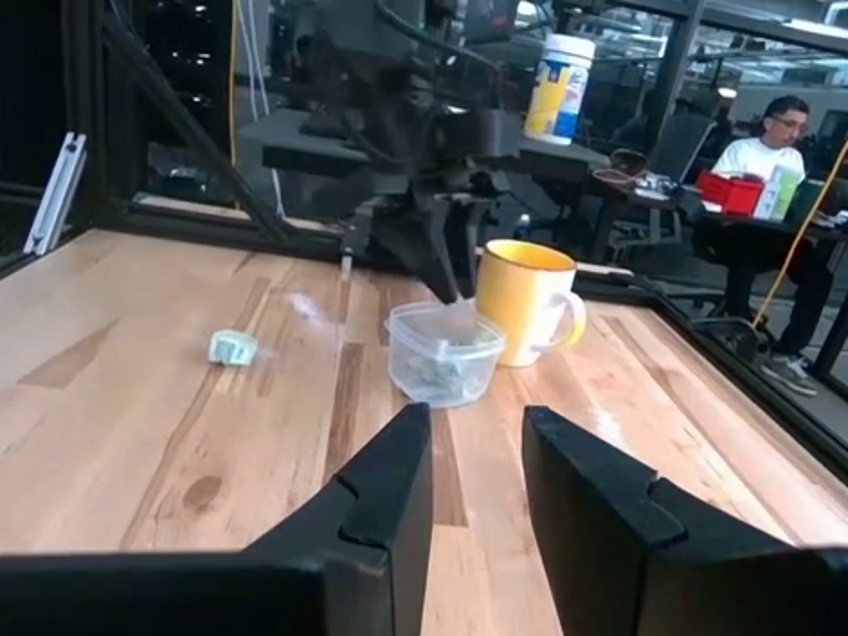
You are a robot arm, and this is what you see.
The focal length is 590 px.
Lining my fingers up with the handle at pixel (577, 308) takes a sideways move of 119 millimetres to the right.
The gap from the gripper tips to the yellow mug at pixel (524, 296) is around 410 millimetres.
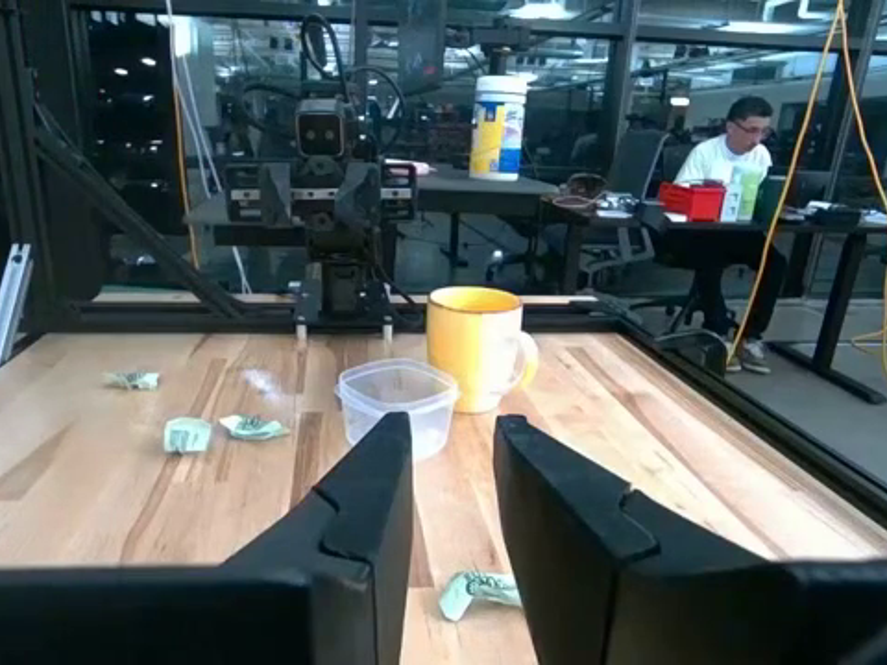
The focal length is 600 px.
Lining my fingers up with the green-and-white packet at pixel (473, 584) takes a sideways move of 30 millimetres to the right.
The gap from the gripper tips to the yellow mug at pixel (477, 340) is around 414 millimetres.
